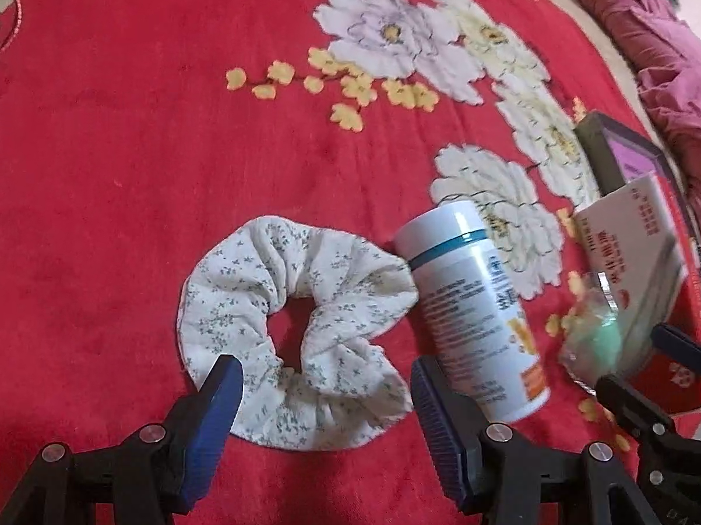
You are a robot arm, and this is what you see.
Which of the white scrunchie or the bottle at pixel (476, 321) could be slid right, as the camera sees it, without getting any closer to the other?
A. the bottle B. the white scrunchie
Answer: A
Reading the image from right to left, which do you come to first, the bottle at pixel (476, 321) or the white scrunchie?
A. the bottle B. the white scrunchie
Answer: A
